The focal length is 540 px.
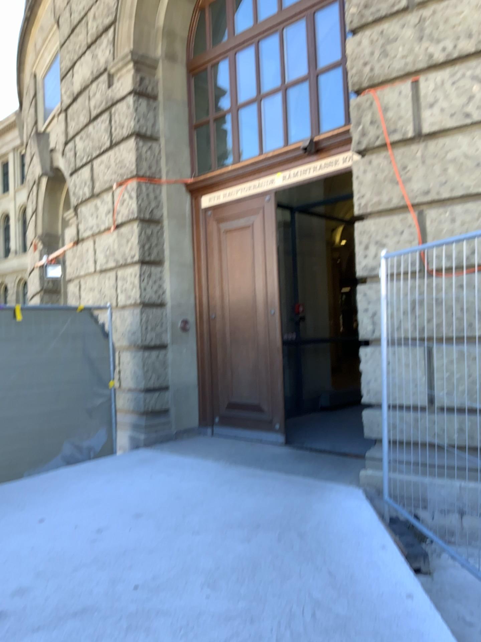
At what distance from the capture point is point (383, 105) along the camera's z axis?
4.24 meters

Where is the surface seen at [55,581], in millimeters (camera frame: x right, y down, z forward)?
(-1056, 1487, 3062)

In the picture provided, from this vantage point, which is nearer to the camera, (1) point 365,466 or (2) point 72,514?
(2) point 72,514

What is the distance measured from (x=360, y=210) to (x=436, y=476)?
2.11m

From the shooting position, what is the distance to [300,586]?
287cm

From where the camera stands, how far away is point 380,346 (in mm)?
4035

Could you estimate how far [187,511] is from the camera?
4.05 meters

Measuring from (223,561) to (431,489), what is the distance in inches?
64.8

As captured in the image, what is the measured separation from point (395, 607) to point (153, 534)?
1.71 meters

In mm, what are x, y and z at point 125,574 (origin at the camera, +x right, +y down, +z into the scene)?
(-670, 1469, 3113)

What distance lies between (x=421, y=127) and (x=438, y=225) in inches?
29.8

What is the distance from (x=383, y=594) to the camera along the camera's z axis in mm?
2750

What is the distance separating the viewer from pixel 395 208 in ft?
13.7

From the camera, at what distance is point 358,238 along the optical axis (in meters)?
4.38

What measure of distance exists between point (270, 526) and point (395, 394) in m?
1.42

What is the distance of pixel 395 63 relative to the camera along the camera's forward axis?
4.16m

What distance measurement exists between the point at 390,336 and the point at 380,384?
0.37 meters

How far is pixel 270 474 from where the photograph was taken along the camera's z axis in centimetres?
483

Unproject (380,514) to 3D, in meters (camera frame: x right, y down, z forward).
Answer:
(1.02, 1.42, 3.94)
